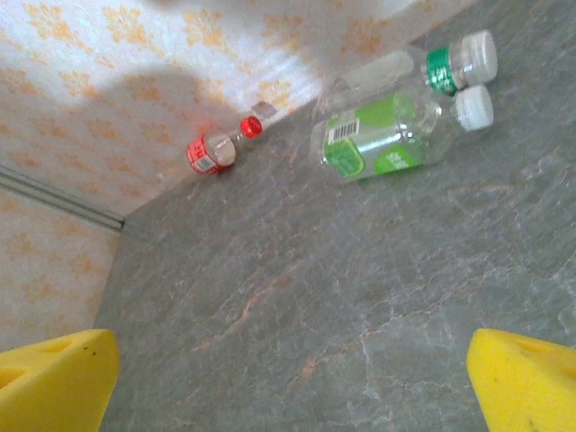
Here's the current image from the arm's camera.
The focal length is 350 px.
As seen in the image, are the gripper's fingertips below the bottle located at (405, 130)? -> Yes.
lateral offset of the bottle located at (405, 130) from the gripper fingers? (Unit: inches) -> 3.6 inches to the right, roughly.
